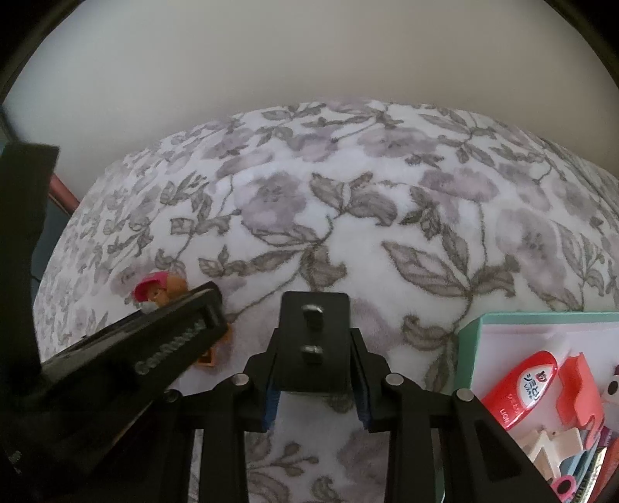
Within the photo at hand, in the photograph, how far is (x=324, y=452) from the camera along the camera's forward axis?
0.10 metres

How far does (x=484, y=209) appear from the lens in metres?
0.14

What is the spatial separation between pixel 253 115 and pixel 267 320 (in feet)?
0.99

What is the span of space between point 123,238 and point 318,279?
0.27 metres

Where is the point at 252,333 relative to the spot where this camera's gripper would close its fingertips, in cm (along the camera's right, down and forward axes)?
(-3.8, 0.1, 0.9)

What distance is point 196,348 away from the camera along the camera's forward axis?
2.75 inches

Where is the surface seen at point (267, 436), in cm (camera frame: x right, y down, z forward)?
(-2.6, 9.2, 10.9)

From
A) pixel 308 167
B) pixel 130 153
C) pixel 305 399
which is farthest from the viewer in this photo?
pixel 130 153

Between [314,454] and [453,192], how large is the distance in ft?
0.65

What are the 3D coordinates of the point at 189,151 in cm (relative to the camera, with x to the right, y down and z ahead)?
(-18.5, -18.0, 28.5)

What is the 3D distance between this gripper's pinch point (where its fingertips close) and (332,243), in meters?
0.06

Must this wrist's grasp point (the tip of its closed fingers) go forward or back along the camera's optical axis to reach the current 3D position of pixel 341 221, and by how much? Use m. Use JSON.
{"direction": "forward", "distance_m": 0.031}

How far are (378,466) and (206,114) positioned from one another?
520mm

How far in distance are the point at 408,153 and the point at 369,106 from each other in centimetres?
10.9

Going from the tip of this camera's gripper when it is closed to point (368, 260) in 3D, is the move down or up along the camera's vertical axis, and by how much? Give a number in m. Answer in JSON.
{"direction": "up", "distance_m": 0.044}

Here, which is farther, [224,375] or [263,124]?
[263,124]

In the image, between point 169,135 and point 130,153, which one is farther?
point 130,153

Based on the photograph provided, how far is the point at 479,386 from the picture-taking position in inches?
3.73

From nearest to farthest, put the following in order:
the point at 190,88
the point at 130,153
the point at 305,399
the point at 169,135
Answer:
the point at 305,399 → the point at 190,88 → the point at 169,135 → the point at 130,153

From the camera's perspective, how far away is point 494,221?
131mm

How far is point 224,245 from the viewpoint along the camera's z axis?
0.17 metres

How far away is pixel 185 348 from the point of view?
0.211 ft

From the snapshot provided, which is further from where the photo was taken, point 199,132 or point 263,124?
point 199,132

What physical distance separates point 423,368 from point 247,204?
177 mm

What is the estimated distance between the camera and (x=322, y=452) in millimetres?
100

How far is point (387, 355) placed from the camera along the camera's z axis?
117 mm

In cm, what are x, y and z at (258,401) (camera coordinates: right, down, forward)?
(-1.8, 4.2, 6.8)
